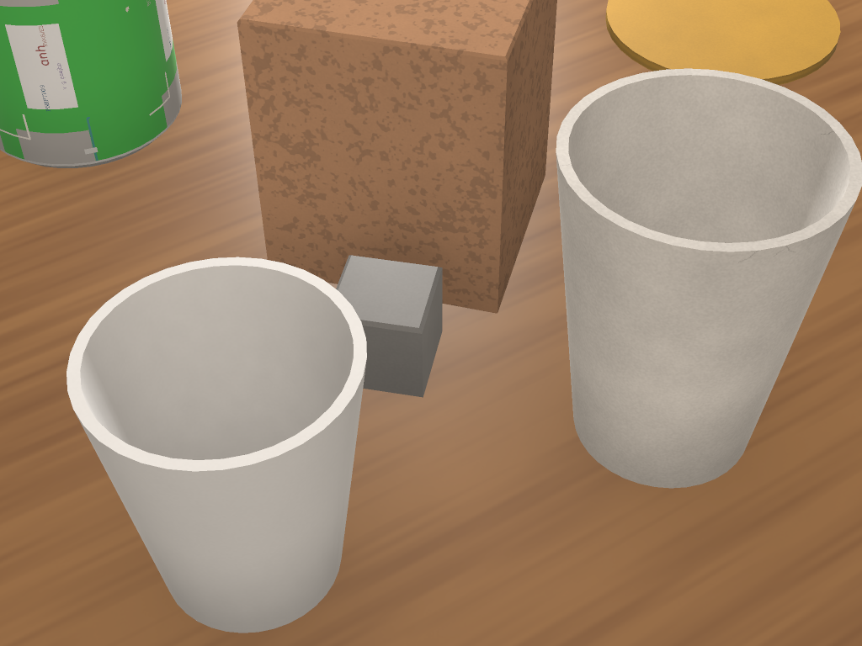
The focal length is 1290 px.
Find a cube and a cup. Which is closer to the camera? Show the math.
Cube: at (396, 320), depth ≈ 36.8 cm
Cup: at (686, 304), depth ≈ 30.0 cm
Compare the depths: 30.0 < 36.8
Closer: cup
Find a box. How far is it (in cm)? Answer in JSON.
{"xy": [400, 133], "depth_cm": 37.1}
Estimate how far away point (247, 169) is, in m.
0.467
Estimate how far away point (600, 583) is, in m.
0.338
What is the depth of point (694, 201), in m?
0.358
